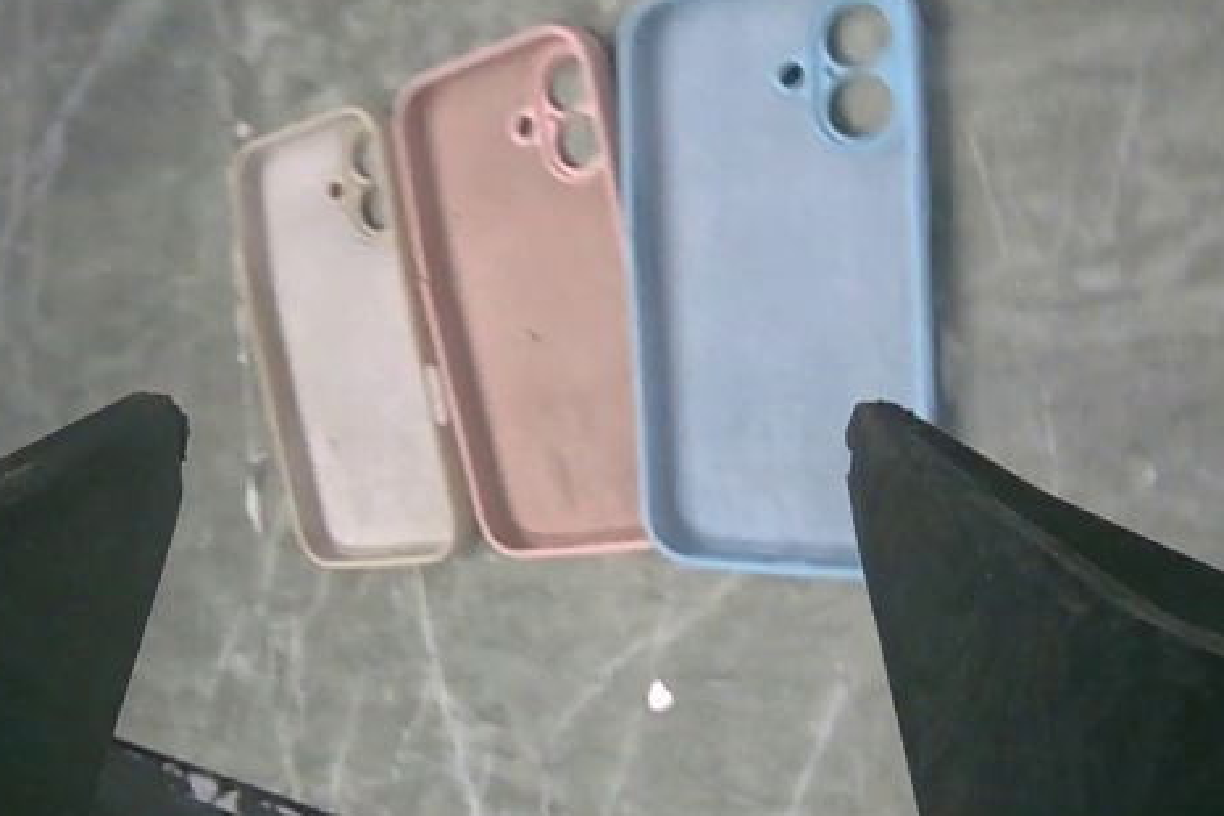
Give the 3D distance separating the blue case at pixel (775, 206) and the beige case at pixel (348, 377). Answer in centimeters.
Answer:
16.5
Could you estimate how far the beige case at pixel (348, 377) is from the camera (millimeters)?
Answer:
392
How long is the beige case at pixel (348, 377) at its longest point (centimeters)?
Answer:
15.5
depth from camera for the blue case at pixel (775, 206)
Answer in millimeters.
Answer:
303
